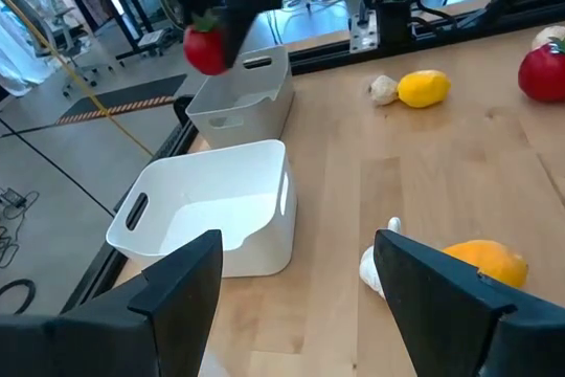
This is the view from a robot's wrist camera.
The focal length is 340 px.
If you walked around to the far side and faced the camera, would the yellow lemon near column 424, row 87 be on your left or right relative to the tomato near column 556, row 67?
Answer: Right
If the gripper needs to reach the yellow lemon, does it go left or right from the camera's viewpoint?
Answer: Right
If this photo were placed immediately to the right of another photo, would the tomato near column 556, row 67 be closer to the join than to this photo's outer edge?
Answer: No
